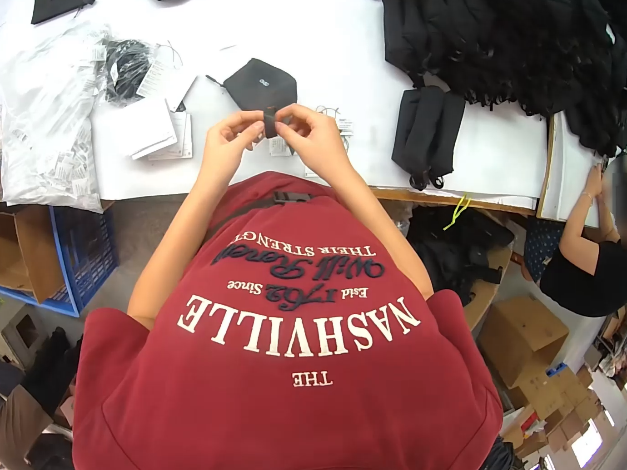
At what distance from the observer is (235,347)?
0.550ft

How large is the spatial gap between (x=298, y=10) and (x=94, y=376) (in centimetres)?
65.4

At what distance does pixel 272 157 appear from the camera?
1.743 feet

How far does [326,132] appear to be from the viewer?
334 millimetres

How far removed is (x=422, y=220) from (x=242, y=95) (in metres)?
0.819

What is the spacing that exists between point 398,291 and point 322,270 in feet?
0.221

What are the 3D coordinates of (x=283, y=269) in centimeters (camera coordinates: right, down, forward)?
(-2.4, 2.8, 22.9)

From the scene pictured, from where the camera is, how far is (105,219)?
1.244 meters

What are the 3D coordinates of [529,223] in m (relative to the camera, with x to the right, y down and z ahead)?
(0.945, -0.048, 0.936)

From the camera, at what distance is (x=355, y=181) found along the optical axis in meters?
0.357

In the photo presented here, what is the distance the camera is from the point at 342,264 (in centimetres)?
24.1

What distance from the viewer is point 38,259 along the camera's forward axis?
2.296 ft

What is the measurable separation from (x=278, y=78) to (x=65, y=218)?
1075 mm

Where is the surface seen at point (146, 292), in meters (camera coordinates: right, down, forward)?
(-0.222, 0.079, 0.323)

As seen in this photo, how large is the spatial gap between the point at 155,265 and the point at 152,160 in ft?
0.938

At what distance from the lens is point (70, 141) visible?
383 millimetres

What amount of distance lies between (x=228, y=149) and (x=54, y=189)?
0.455 m

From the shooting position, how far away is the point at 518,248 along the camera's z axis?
3.198 ft
